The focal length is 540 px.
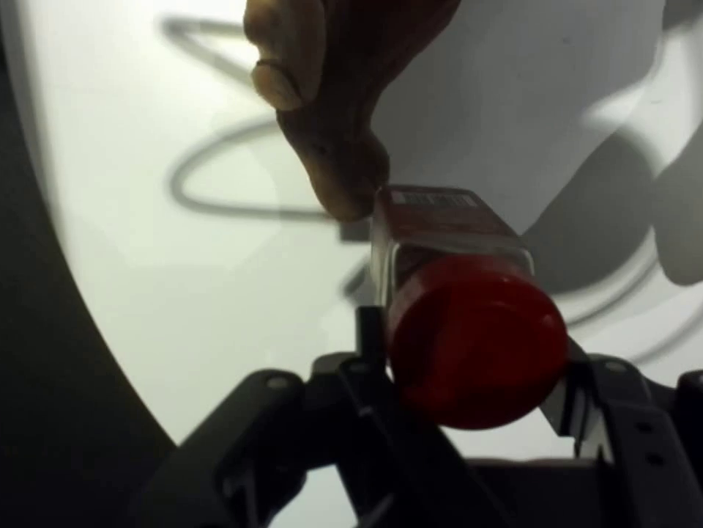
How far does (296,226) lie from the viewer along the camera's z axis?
12.38 inches

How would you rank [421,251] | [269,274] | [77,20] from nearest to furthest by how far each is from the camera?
[421,251] < [77,20] < [269,274]

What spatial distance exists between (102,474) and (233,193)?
4.460ft

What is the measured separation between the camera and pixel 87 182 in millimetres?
300

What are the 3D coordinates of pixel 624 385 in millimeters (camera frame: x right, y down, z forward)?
(60, 27, 118)

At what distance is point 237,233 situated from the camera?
0.315 metres

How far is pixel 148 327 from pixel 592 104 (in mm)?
292

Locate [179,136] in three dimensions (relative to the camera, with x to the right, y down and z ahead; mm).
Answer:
(-93, -69, 290)

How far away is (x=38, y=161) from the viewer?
11.59 inches

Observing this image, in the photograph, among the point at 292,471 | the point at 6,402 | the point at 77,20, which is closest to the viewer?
the point at 292,471

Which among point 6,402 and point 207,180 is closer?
point 207,180

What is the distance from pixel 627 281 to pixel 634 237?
30 millimetres

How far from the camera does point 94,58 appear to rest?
0.895 feet

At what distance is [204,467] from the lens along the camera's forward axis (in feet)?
0.301

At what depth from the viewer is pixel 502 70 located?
0.922 feet

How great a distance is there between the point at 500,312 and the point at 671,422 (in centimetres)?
4.0

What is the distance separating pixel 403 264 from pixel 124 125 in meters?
0.206

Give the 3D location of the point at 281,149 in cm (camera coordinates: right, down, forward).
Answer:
(-3.8, -6.3, 29.5)

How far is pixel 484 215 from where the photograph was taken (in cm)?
17.9

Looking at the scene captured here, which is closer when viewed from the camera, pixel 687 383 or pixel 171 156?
pixel 687 383

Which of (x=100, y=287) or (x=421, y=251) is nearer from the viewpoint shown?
(x=421, y=251)

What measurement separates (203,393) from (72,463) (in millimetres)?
1250

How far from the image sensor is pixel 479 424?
132mm
